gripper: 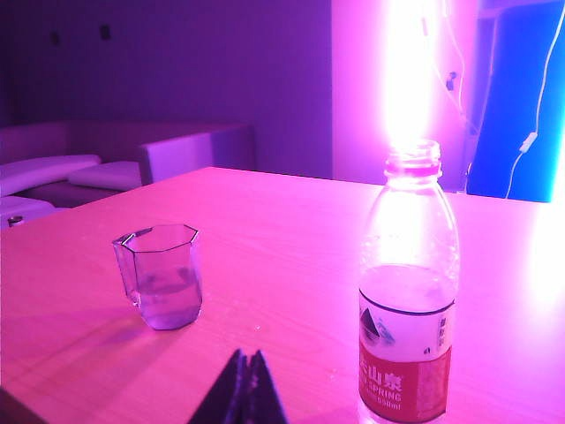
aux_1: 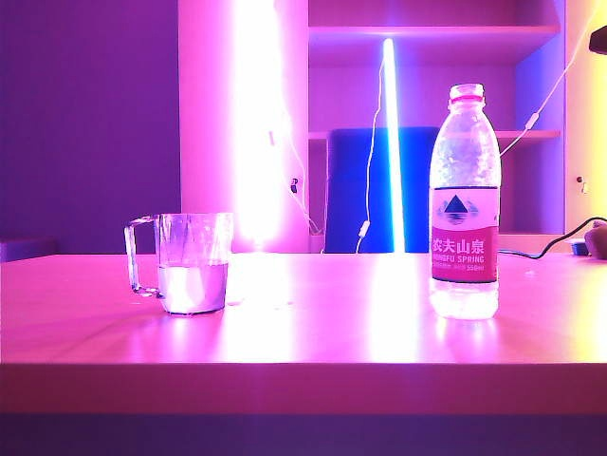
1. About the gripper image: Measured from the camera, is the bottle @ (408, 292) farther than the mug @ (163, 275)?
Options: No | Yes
No
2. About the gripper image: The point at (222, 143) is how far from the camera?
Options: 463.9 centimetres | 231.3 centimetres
231.3 centimetres
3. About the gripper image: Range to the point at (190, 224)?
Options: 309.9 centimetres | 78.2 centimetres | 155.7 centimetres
78.2 centimetres
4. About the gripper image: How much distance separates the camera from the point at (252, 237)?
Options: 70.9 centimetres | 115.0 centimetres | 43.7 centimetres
70.9 centimetres
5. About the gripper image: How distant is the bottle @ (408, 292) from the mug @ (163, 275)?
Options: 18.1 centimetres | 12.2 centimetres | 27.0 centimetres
27.0 centimetres
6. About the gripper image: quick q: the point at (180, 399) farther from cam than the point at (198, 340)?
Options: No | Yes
No
